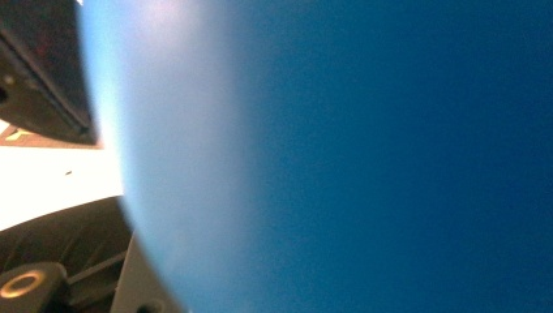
Query: which of the spot at (17, 248) and the spot at (68, 187) does the camera see from farther away
Result: Checking the spot at (17, 248) against the spot at (68, 187), the farther from the camera turns out to be the spot at (68, 187).
Query: The spot at (110, 185) is how far from the spot at (55, 206)?
Result: The Euclidean distance from the spot at (55, 206) to the spot at (110, 185) measures 8.4 inches.
Query: How far from the camera would you say the spot at (29, 239) is?
Result: The estimated depth of the spot at (29, 239) from the camera is 13.7 inches.
Query: What's the distance from my viewpoint to the spot at (64, 219)?
Result: The spot at (64, 219) appears at a camera distance of 15.1 inches.
Query: Depth to the spot at (55, 206), please.
Result: Seen from the camera, the spot at (55, 206) lies at a depth of 45.1 inches.
Query: Range to the spot at (20, 206)?
Result: The spot at (20, 206) has a depth from the camera of 45.2 inches.
Query: Not the pixel distance, the real one: how far is the spot at (29, 239) from the spot at (64, 219)?
Result: The spot at (29, 239) and the spot at (64, 219) are 1.7 inches apart.
